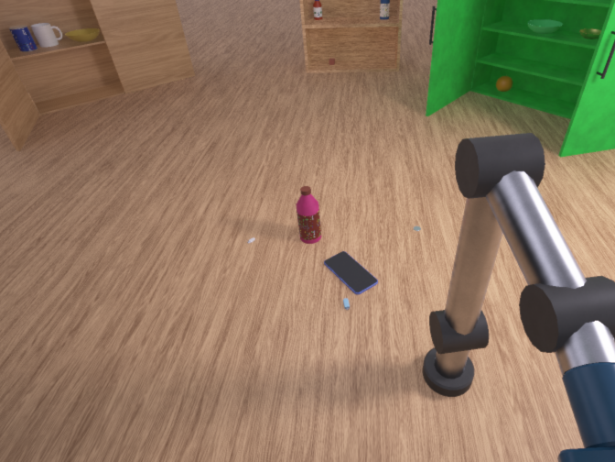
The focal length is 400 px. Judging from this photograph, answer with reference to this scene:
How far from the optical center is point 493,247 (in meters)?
0.568

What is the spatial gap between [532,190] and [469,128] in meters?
1.414

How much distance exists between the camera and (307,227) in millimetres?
1176

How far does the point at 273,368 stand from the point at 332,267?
336 mm

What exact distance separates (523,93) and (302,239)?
62.22 inches

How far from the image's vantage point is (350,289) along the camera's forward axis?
104.6cm

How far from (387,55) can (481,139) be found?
7.608 ft

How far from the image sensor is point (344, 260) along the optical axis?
1131 millimetres

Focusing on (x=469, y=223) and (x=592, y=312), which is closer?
(x=592, y=312)

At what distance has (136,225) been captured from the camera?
4.484ft

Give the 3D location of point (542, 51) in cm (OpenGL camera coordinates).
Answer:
(117.0, 89.4, -187.2)

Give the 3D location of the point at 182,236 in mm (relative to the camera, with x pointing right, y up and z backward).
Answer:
(-393, -19, -1299)

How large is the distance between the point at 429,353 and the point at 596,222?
78.2cm

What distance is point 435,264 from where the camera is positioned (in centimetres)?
109.5

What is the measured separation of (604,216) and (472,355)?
29.13 inches

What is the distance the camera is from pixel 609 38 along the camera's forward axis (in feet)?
3.980

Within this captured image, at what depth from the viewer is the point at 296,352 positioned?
92.0 cm

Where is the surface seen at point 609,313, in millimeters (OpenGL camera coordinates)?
(331, -90, -406)

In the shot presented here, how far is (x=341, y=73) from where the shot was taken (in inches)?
96.52
